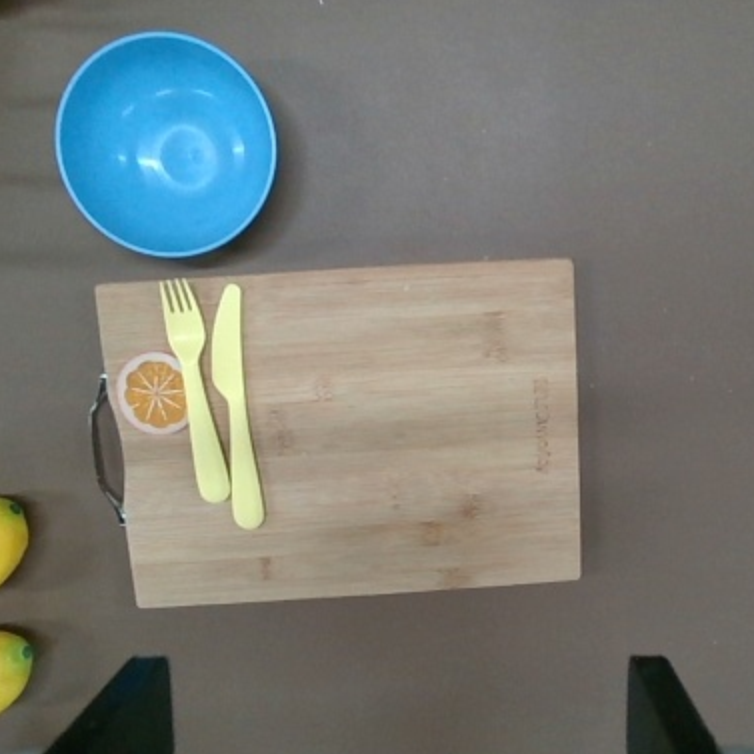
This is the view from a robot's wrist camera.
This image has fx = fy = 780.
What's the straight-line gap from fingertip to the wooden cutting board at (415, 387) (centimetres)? Approx. 38.4 centimetres
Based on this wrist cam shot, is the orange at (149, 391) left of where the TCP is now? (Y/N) Y
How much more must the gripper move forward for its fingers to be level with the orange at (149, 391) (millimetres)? Approx. 374 millimetres
